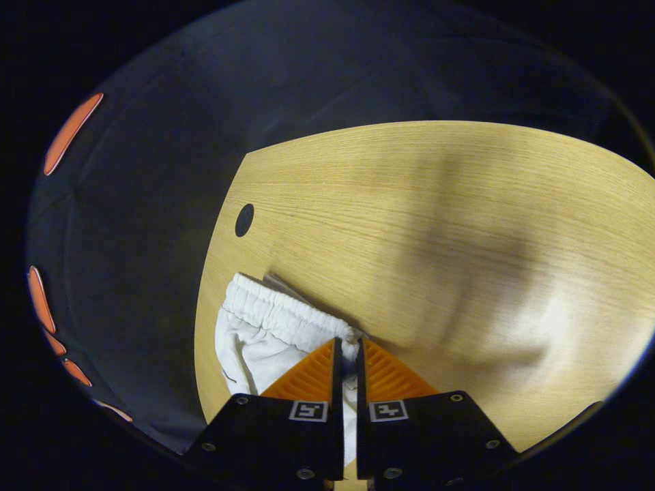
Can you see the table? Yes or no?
yes
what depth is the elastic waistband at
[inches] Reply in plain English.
The distance from the camera to the elastic waistband is 6.6 in.
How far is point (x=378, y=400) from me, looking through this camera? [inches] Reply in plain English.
The picture puts point (x=378, y=400) at a depth of 2.6 in.
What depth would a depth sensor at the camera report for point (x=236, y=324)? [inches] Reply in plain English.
The depth of point (x=236, y=324) is 7.1 in.
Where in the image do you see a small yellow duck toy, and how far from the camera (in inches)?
I'd need a view that shows the small yellow duck toy, and this one doesn't.
